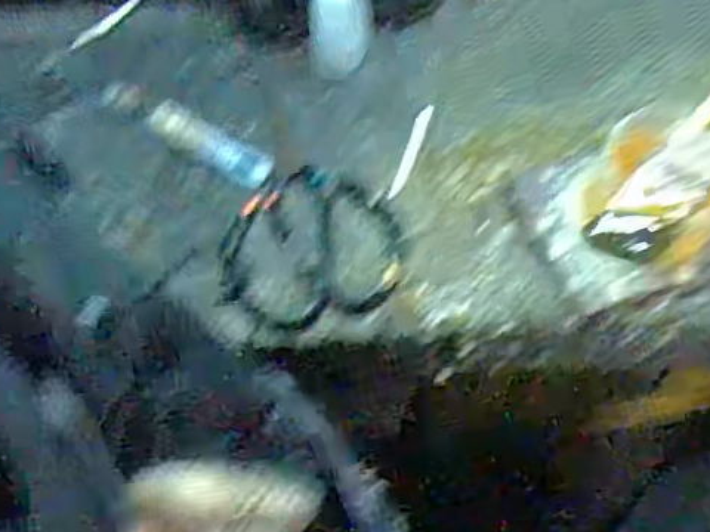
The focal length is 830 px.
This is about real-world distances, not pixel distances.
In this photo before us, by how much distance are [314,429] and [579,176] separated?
19.8cm

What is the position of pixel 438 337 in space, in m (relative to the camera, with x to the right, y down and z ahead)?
(0.044, 0.038, 0.437)

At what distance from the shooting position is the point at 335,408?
42.4cm

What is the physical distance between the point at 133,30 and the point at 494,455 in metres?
0.375

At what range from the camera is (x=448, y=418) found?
432 millimetres

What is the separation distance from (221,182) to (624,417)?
10.41 inches

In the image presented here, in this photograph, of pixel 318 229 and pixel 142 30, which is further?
pixel 142 30

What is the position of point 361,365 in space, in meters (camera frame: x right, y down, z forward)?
(0.003, 0.052, 0.432)

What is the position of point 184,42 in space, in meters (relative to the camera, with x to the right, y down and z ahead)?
(-0.119, -0.155, 0.570)

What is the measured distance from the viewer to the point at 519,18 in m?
0.559

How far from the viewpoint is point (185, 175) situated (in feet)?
1.628

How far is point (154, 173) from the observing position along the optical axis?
0.496 m

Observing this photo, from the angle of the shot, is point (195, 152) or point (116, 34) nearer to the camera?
point (195, 152)

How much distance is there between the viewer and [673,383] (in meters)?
0.448

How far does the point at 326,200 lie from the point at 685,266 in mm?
197

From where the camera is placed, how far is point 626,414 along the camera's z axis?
0.447 m

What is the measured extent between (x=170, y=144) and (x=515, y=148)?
210 mm

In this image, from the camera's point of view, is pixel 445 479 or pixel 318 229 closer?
pixel 445 479

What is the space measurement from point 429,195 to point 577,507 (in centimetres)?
18.7

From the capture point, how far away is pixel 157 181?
492mm

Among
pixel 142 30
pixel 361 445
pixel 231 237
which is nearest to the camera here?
pixel 361 445

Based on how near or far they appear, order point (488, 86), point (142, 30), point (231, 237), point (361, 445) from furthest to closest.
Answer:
1. point (142, 30)
2. point (488, 86)
3. point (231, 237)
4. point (361, 445)

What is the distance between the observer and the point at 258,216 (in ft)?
1.564
